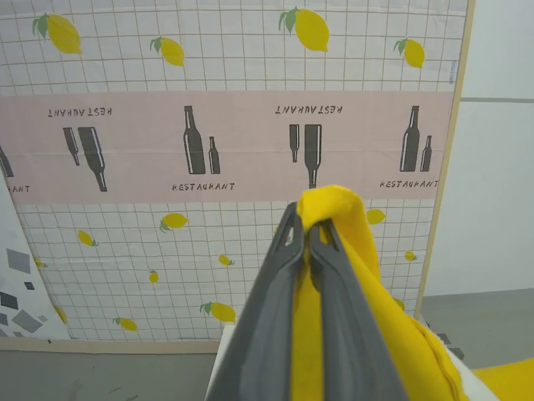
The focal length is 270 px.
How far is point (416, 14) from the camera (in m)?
0.637
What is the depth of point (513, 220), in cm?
104.9
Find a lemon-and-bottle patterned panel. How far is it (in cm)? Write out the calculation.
Position in the image: (209, 140)
Edge pixels: (9, 170), (439, 170)
Size in the image = 439 - 9 = 430 px
Real size: about 119.6 cm
Distance from the camera = focal length * real size / size in the image = 270 * 119.6 / 430 = 75.1 cm
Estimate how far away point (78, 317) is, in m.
0.901
